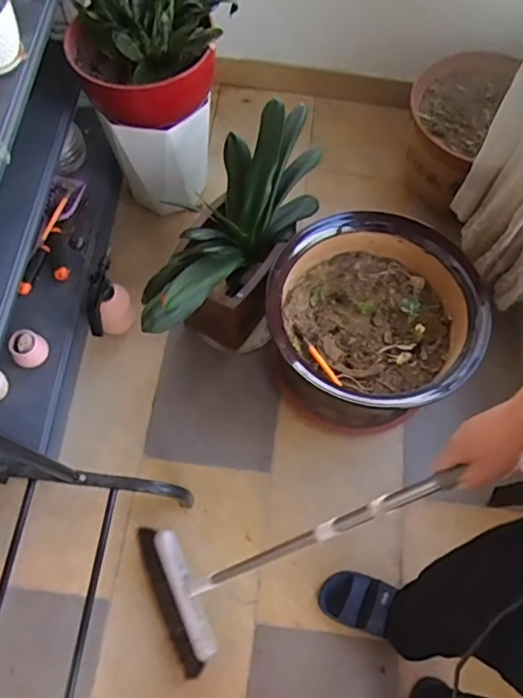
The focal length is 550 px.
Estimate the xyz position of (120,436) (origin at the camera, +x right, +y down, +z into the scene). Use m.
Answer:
(-0.316, 0.195, 1.221)

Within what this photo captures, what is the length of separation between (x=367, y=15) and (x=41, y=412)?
1.343m

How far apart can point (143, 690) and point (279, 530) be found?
0.397 m

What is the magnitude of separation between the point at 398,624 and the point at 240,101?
141.3 centimetres

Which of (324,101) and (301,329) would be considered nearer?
(301,329)

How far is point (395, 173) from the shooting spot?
1542 mm

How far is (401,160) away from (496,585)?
1.104 meters

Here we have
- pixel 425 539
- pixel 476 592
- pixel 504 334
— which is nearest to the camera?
pixel 476 592

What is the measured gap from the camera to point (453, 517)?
116.8cm

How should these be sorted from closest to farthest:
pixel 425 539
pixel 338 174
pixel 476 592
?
1. pixel 476 592
2. pixel 425 539
3. pixel 338 174

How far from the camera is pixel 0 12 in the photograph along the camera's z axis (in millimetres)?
893

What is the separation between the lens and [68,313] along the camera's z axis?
1.261 m

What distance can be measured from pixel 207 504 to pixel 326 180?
0.955 metres

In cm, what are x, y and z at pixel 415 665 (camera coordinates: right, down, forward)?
(30.1, 61.8, 106.8)

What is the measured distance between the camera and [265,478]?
1219 mm

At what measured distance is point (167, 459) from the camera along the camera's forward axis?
1214mm

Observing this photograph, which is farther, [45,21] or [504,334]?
[504,334]

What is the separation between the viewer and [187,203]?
52.57 inches

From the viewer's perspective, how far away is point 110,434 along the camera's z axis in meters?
1.223

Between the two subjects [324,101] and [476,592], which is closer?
[476,592]

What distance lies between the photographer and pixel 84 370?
4.070ft

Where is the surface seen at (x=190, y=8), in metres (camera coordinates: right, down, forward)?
(-0.141, -0.671, 1.077)

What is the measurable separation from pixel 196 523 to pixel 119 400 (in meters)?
0.322
